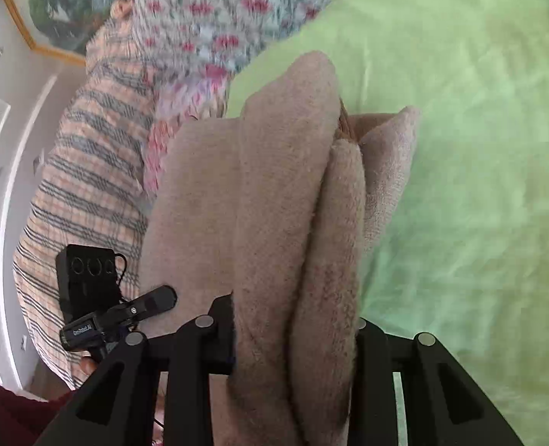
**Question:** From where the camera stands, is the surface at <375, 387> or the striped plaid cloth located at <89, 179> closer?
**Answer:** The surface at <375, 387>

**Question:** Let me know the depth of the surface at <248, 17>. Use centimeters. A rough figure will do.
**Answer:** 28 cm

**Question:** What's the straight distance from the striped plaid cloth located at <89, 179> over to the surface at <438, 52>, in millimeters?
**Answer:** 743 mm

